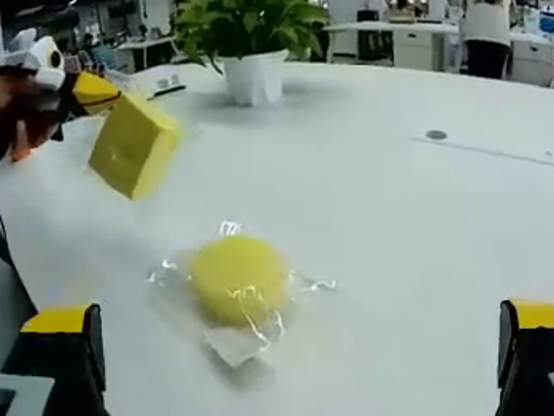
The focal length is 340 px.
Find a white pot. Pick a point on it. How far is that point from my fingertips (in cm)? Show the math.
Where the fingertips would meet: pixel (328, 297), depth ≈ 12.8 cm
White pot: pixel (257, 78), depth ≈ 77.2 cm
Ahead = object depth - fingertip depth = 77.2 - 12.8 = 64.4 cm
Right of the fingertips ≈ -11.3 cm
Down from the fingertips ≈ -25.0 cm
Distance = √(ahead² + right² + down²) = √(64.4² + (-11.3)² + (-25.0)²) = 70.0 cm
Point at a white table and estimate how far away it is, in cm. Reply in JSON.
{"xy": [553, 246], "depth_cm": 28.2}
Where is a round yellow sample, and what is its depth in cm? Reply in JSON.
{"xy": [240, 275], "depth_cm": 25.6}
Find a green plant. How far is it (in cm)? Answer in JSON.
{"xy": [251, 21], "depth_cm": 66.7}
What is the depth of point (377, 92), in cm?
83.7
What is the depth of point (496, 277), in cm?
26.6
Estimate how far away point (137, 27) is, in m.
5.70
